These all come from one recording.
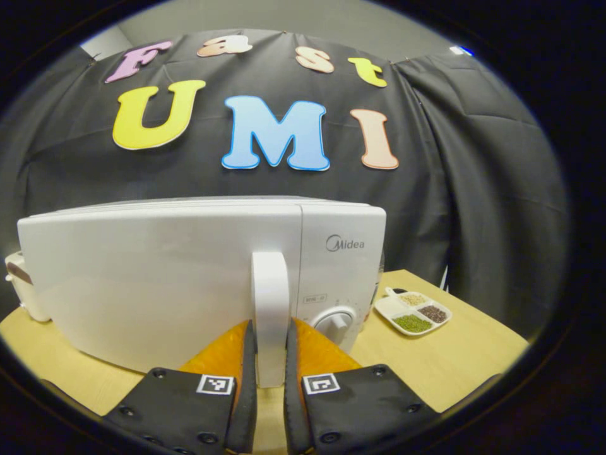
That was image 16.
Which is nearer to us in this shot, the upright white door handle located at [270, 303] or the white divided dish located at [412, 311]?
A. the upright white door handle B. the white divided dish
A

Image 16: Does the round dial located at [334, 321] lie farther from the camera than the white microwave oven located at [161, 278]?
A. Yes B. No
A

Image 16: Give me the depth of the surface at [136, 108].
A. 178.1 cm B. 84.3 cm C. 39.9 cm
C

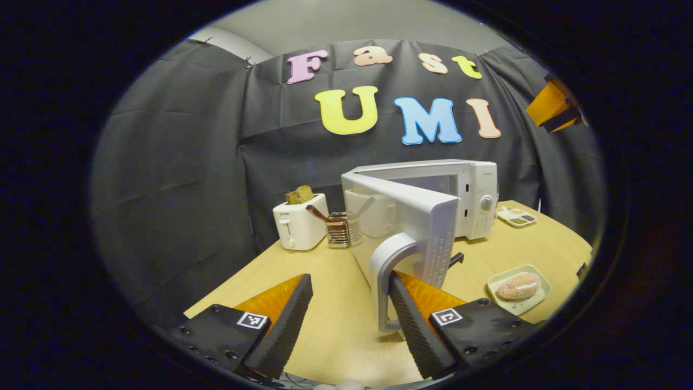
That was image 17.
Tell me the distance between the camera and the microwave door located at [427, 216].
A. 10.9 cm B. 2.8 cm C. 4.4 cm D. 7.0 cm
A

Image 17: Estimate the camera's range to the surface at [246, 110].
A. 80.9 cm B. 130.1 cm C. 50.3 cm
A

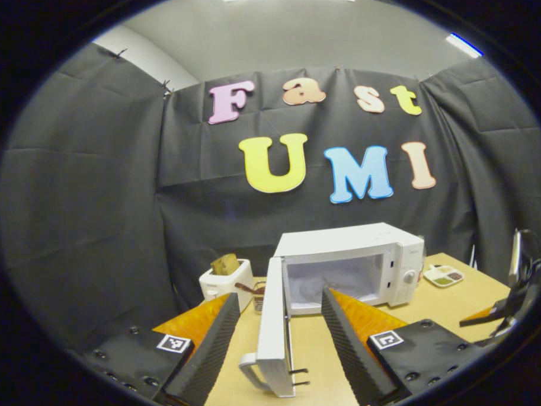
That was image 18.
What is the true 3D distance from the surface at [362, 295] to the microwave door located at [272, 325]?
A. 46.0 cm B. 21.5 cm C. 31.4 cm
A

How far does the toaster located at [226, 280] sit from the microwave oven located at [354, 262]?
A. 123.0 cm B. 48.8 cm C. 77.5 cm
B

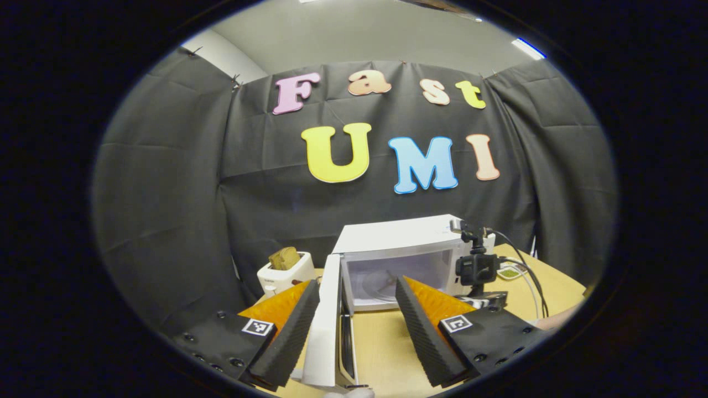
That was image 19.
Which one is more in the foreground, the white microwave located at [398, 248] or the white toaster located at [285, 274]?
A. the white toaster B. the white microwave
B

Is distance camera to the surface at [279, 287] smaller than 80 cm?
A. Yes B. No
A

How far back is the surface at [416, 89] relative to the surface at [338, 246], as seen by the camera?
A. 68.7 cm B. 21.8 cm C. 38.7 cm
C

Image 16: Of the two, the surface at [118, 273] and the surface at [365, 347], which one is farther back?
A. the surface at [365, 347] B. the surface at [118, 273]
A

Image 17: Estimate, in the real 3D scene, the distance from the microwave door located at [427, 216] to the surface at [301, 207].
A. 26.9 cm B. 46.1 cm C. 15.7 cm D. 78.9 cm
B

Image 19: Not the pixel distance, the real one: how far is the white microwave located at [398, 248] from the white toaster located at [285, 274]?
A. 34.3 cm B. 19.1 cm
A

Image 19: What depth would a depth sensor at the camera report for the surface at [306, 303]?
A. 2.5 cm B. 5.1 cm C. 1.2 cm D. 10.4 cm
D

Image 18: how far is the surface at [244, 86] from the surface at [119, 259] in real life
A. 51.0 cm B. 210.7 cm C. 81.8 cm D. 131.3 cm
D

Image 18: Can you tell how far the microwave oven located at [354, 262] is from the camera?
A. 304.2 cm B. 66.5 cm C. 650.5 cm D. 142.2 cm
B

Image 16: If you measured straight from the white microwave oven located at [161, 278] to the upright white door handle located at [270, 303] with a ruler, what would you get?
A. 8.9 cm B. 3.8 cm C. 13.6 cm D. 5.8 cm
A

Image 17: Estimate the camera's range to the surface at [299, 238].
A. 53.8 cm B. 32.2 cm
A

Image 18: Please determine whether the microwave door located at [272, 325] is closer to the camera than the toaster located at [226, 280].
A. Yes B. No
A

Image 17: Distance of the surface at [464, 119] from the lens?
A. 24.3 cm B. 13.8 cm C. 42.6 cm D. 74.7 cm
D

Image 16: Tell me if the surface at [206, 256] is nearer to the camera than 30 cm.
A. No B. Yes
B

